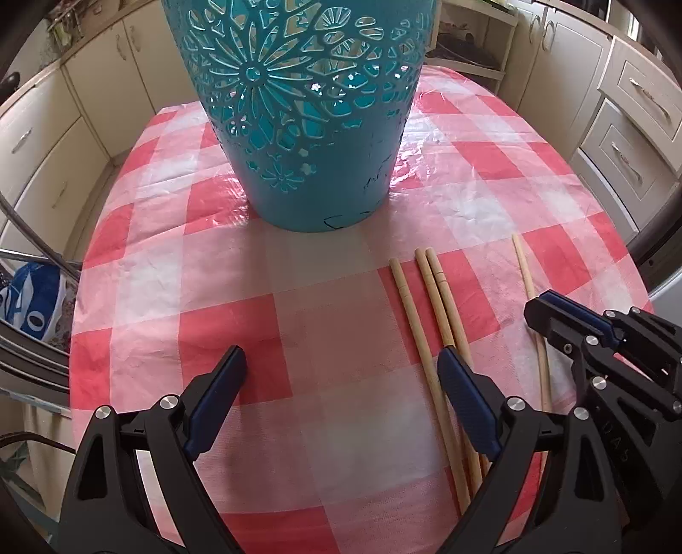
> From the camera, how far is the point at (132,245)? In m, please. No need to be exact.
0.15 m
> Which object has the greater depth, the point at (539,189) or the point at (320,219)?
The point at (539,189)
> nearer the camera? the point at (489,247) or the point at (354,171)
The point at (354,171)
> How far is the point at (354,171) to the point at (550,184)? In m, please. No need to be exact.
0.21 m
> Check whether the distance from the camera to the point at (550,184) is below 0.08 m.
No
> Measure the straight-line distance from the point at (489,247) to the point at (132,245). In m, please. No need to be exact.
0.25 m
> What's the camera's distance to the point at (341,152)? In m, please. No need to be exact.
0.10 m
